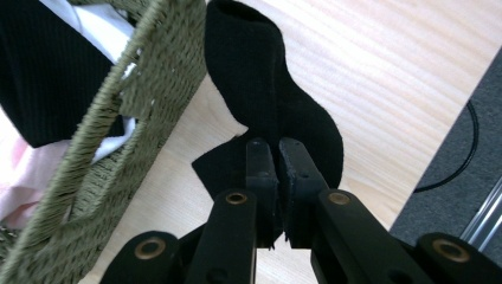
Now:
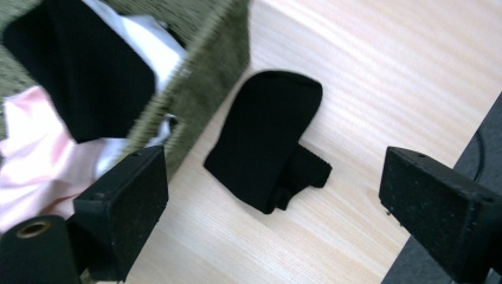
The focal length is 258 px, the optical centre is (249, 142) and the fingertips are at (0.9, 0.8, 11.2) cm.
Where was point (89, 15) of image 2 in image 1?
[36, 7]
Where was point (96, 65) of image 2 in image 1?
[47, 62]
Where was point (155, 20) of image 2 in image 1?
[114, 9]
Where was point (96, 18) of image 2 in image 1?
[45, 9]
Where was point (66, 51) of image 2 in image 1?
[10, 49]
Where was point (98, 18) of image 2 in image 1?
[47, 10]
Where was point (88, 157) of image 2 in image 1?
[51, 161]
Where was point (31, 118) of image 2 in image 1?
out of view
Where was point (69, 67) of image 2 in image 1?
[15, 66]
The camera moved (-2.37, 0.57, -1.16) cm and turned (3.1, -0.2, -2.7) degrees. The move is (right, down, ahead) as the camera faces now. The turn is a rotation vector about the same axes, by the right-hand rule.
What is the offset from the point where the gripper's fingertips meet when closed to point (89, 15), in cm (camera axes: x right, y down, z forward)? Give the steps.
Same point in image 1: (36, 7)
Lens distortion: small
With the camera's turn undone = (36, 7) rotated by (-3.1, 0.2, 2.7) degrees = (49, 15)
Shift in x = 49 - 89 = -40 px
Pixels from centre = 49 - 249 = -200 px
Depth = (focal length * move right - pixels from centre * move ahead) / shift = (258 * (-2.37) - (-200) * (-1.16)) / (-40) = (-611.46 - 232) / (-40) = -843.46 / (-40) = 21.1 cm
Right of the camera: about -13.3 cm
Down from the camera: about -10.5 cm
Offset = (right, down, depth) - fingertips = (-13.3, -10.5, 21.1) - (0.9, 0.8, 11.2) = (-14.2, -11.3, 9.9) cm
Would the fingertips close on that exact spot? no
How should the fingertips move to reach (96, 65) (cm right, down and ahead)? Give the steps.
Same point in image 1: (47, 62)
Lens distortion: small
With the camera's turn undone = (47, 62) rotated by (-3.1, 0.2, 2.7) degrees = (55, 68)
Shift in x = 55 - 96 = -41 px
Pixels from centre = 55 - 249 = -194 px
Depth = (focal length * move right - pixels from centre * move ahead) / shift = (258 * (-2.37) - (-194) * (-1.16)) / (-41) = (-611.46 - 225.04) / (-41) = -836.5 / (-41) = 20.4 cm
Right of the camera: about -12.3 cm
Down from the camera: about -6.2 cm
Offset = (right, down, depth) - fingertips = (-12.3, -6.2, 20.4) - (0.9, 0.8, 11.2) = (-13.2, -7.0, 9.2) cm
Would the fingertips close on that exact spot? no
